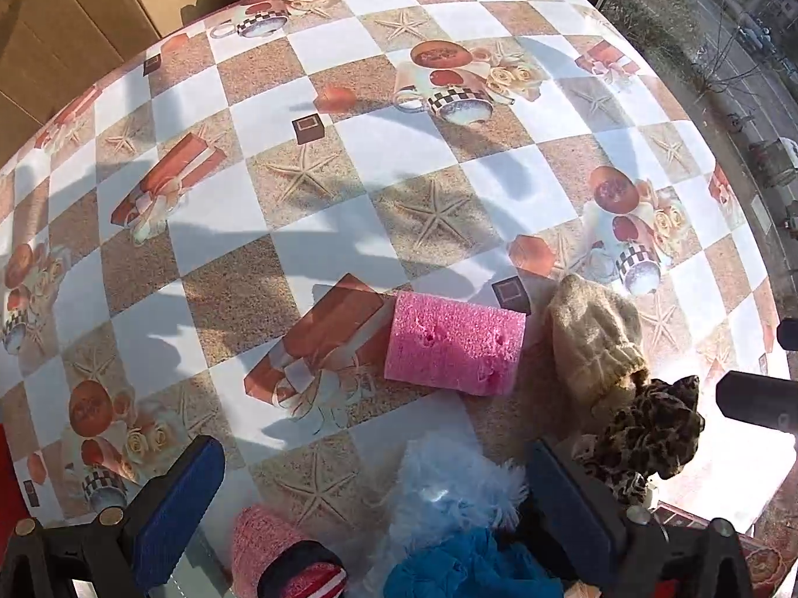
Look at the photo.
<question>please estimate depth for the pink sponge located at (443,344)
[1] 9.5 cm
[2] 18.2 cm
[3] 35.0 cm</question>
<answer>2</answer>
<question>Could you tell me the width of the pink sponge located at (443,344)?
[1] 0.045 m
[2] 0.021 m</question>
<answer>1</answer>
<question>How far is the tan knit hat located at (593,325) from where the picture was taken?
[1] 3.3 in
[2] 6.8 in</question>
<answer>2</answer>
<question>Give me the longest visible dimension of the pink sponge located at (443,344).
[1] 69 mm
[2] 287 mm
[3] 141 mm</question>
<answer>1</answer>
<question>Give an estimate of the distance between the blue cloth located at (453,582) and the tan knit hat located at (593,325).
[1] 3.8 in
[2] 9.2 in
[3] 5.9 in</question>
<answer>3</answer>
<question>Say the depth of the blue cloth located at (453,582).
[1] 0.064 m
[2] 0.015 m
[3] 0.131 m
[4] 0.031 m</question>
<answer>3</answer>
